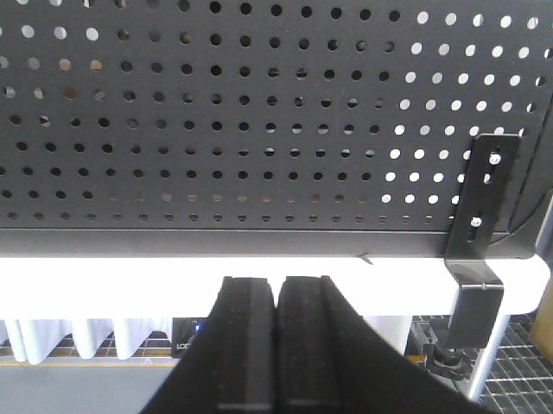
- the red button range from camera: no red button in view
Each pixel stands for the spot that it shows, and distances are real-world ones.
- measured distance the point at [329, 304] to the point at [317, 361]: 1.8 cm
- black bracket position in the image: [479, 224]
